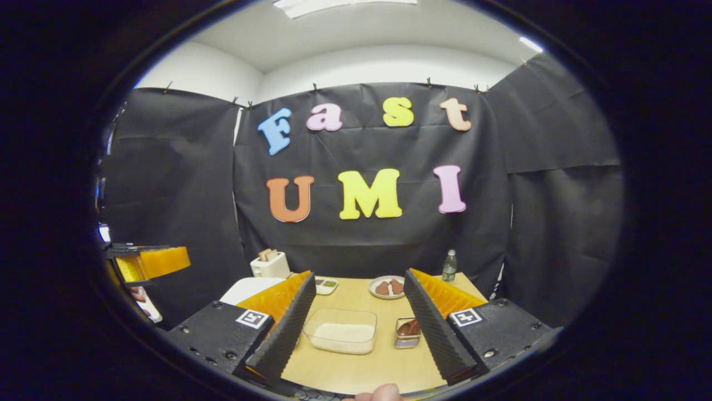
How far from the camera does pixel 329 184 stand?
1.044 m

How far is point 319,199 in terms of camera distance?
104.2cm

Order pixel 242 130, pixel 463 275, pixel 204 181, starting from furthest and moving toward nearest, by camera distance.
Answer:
pixel 242 130 → pixel 204 181 → pixel 463 275

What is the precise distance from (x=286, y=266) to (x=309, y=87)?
1.497 metres

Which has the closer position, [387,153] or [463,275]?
[463,275]

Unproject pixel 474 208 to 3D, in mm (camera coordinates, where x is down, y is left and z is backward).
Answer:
(30, -709, -918)

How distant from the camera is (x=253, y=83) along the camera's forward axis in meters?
1.139

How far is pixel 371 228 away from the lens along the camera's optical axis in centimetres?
100.1

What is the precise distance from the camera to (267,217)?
101.4cm

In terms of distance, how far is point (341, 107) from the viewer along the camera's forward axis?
40.74 inches

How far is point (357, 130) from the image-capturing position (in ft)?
3.391

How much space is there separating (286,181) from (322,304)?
2.642ft

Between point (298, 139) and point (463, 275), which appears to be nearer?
point (463, 275)

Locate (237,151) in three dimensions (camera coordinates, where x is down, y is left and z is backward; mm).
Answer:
(-390, 786, -933)

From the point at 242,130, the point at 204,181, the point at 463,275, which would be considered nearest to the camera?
the point at 463,275

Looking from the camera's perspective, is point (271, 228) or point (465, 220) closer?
point (465, 220)

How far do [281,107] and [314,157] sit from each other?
0.521m

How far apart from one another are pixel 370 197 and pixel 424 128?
623mm

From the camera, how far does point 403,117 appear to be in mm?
1011

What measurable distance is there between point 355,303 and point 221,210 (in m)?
0.984

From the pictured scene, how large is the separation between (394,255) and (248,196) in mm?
975

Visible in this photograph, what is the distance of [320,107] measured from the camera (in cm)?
103.1

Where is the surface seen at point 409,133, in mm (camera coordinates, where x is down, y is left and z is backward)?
(-497, -328, -1006)
